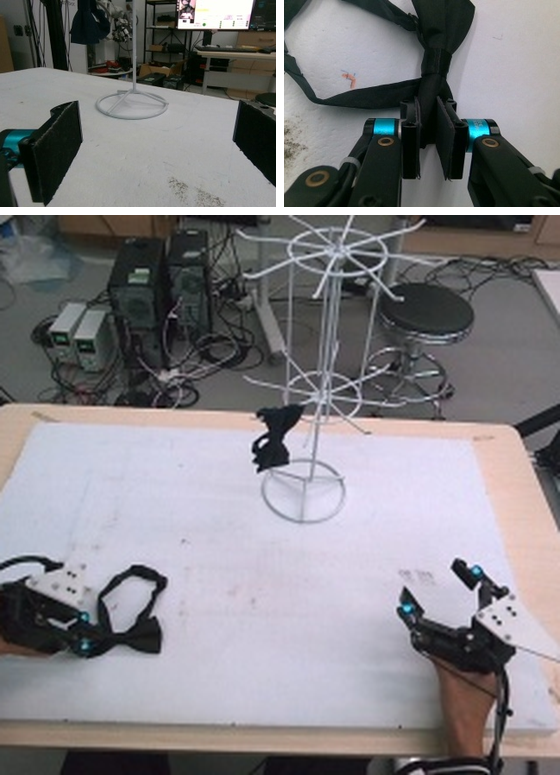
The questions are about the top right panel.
In this image, is the spot at pixel column 319, row 73 over 6 centimetres away from the camera? Yes or no?

Yes.

How far from the camera would you say the spot at pixel column 385, row 98 is? Roughly is fine.

10 centimetres.

how far is the spot at pixel column 532, row 149 from the spot at pixel column 319, row 73 in real life
Roughly is fine.

14 centimetres.

